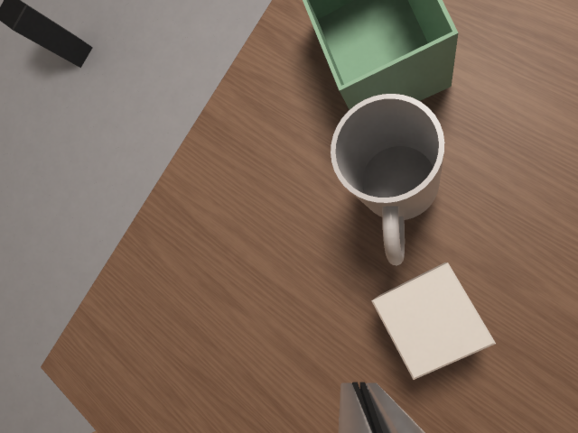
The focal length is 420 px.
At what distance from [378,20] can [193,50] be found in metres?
1.344

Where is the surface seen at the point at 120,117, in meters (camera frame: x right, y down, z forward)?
(-0.657, -0.386, 1.638)

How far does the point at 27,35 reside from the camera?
148.9 centimetres

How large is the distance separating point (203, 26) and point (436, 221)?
1476 millimetres

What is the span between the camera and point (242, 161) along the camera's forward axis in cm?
40.1

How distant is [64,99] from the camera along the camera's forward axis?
5.704 ft

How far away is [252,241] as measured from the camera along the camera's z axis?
390mm

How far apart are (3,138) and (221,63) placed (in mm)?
1070

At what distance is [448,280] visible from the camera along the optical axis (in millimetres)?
280

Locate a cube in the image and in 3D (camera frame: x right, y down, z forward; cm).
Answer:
(432,321), at (9.6, 7.0, 28.0)

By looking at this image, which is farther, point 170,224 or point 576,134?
point 170,224

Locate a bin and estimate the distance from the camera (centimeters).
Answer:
[384,41], 36.6 centimeters

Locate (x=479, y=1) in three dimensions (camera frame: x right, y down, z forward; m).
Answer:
(0.157, -0.178, 0.347)

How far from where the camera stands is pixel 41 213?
1.715 meters

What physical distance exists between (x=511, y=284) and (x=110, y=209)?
154.8cm

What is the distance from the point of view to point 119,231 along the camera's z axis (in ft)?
5.200

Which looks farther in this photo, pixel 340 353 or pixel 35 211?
pixel 35 211

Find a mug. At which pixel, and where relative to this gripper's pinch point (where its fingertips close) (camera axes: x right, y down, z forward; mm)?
(390,161), offset (62, -110, 212)

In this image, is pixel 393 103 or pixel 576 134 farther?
pixel 576 134

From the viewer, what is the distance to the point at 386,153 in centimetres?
35.5
